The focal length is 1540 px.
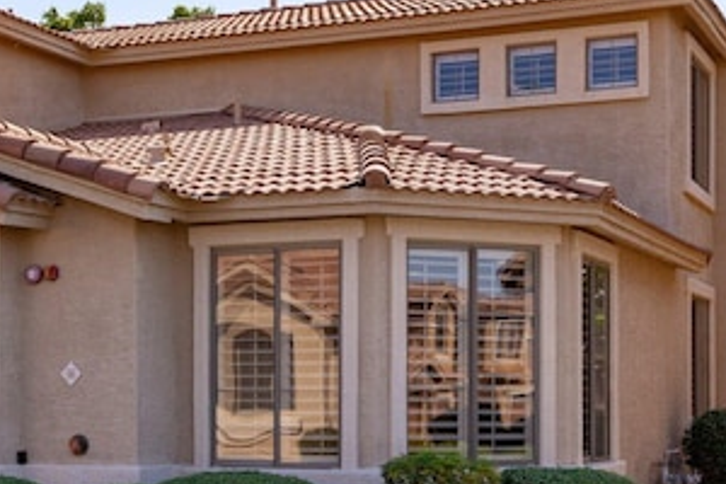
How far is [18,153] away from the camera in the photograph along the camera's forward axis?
14205 millimetres

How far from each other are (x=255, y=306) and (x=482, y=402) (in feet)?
7.71

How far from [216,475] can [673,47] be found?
8.03m

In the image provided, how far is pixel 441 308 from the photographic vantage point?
14.5 m

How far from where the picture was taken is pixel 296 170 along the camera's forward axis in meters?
14.8

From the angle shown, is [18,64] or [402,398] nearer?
[402,398]

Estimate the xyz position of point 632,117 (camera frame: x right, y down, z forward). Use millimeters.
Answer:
(3099, -1432, 17670)

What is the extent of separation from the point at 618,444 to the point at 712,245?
17.3 ft

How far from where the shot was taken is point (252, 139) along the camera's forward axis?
17.0 metres

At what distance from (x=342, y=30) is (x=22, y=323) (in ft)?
21.2

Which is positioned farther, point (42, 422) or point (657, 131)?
point (657, 131)

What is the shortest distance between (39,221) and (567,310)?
5100 millimetres

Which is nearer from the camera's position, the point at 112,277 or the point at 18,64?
the point at 112,277

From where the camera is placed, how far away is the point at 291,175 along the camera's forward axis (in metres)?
14.5

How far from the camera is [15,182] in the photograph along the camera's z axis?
14330 mm

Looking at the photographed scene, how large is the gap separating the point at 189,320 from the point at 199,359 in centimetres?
38

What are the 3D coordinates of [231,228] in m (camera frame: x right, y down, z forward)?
(-1.25, -0.13, 14.53)

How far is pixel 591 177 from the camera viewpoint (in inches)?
704

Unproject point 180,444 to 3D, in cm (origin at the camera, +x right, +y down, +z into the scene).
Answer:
(-173, 191, 1454)

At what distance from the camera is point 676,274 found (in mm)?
18905

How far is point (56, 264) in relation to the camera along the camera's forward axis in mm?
14197
